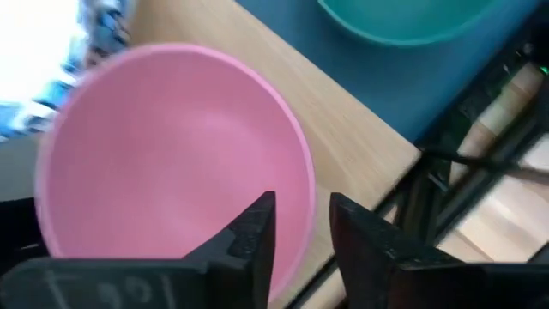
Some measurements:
Operator: Check the distance from my fingertips to the pink bowl at (176, 140).
Robot: About 10.2 centimetres
Operator: From the wrist camera, does the green bowl at (397, 22) show up left or right of the gripper?
Robot: Right
Operator: Along the approach direction, how far must the gripper still advance to reach the green bowl at (397, 22)?
Robot: About 16.7 centimetres
